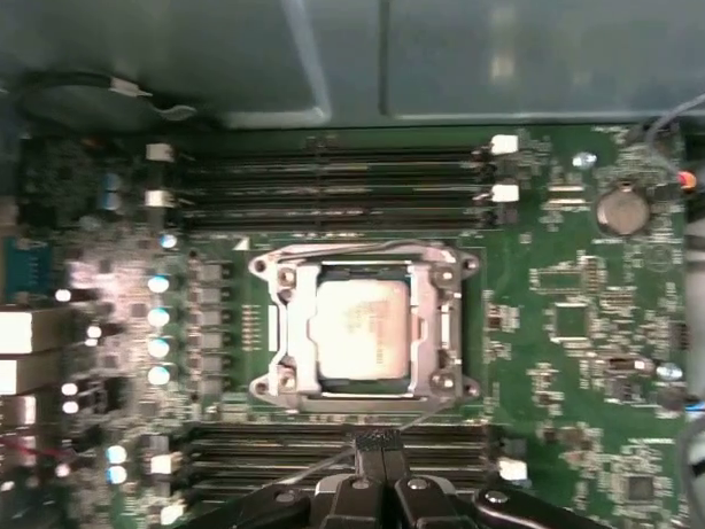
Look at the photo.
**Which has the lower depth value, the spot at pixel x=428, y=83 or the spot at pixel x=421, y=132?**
Pretty sure it's the spot at pixel x=428, y=83.

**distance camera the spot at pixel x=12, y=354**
It's about 18.7 centimetres away.

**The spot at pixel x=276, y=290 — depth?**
That's 20.3 centimetres.

